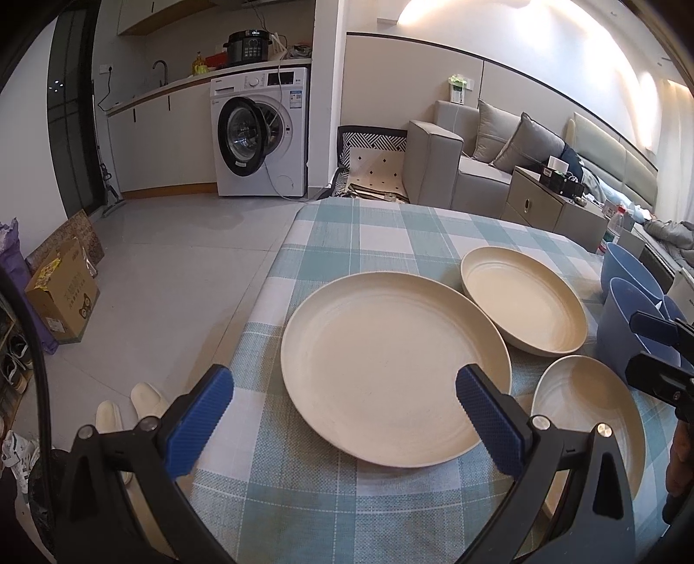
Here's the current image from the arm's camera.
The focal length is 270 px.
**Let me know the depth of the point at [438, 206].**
1.347 meters

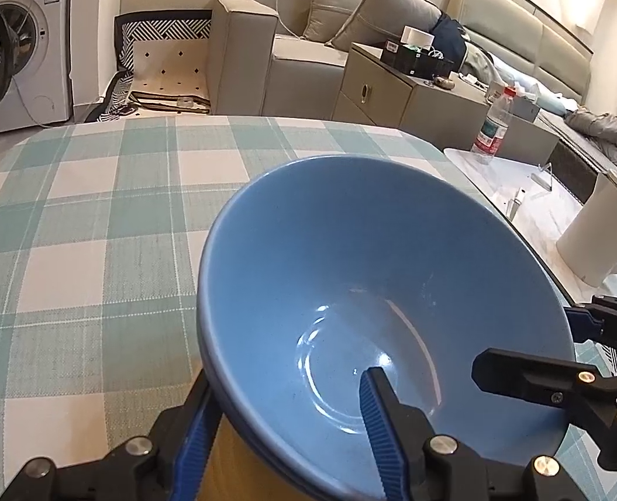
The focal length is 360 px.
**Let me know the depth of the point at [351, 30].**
1.461 meters

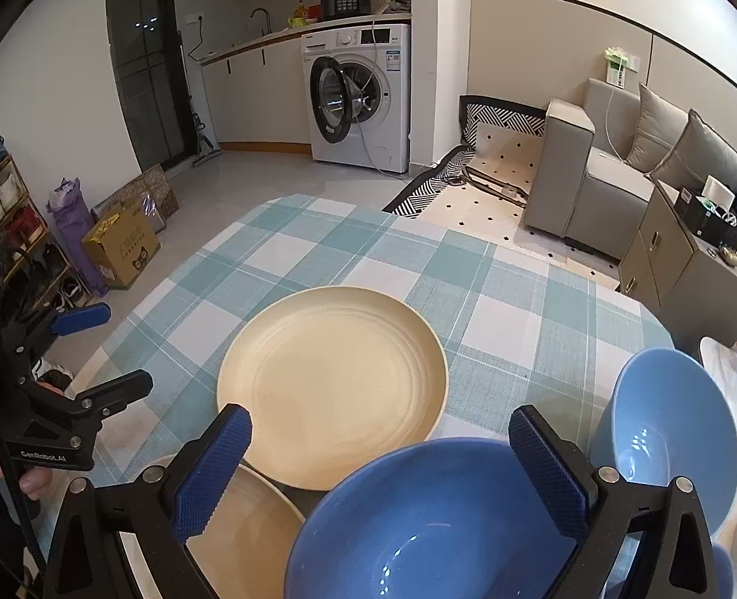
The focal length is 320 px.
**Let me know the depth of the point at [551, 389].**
0.249 meters

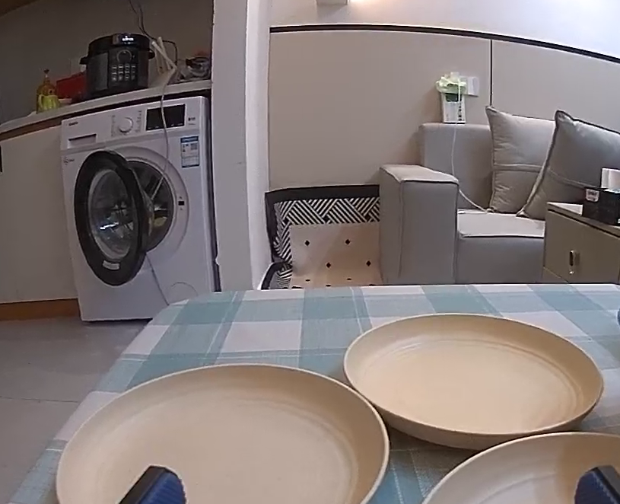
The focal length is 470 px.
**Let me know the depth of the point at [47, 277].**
1.883 meters

